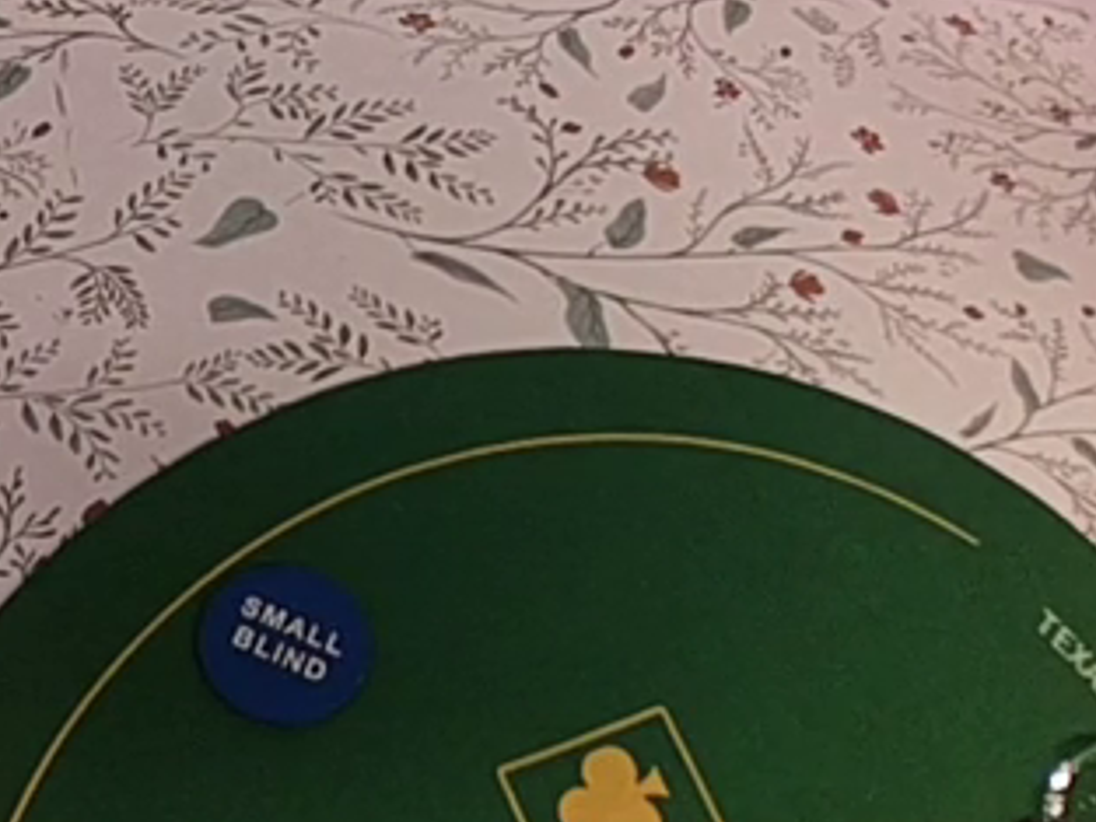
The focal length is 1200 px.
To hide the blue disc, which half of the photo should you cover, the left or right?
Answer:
Left.
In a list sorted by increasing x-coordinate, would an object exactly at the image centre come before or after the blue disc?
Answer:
After.
